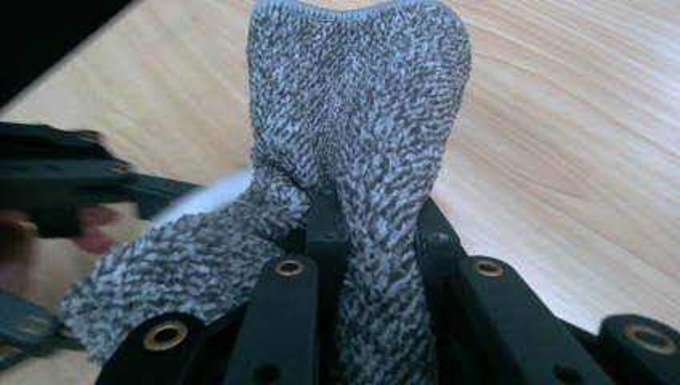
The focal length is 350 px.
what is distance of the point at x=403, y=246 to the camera 7.7 cm
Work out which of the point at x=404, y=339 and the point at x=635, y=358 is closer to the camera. the point at x=635, y=358
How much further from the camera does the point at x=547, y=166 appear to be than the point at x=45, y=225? 3.6 cm
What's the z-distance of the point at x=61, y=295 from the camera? 23.4 cm
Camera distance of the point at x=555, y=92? 21.3 cm
